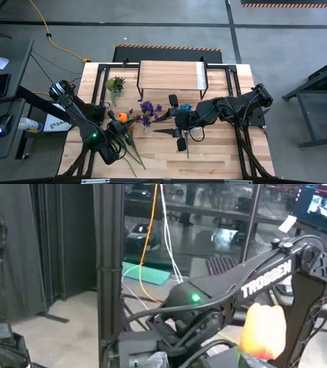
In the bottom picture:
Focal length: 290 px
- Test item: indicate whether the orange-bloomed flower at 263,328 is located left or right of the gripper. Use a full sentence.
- To reach the orange-bloomed flower at 263,328, the hand has to go right.
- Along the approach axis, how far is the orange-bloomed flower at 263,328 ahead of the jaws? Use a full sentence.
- Only counting the approach direction, the orange-bloomed flower at 263,328 is forward of the fingertip plane by 0.120 metres.
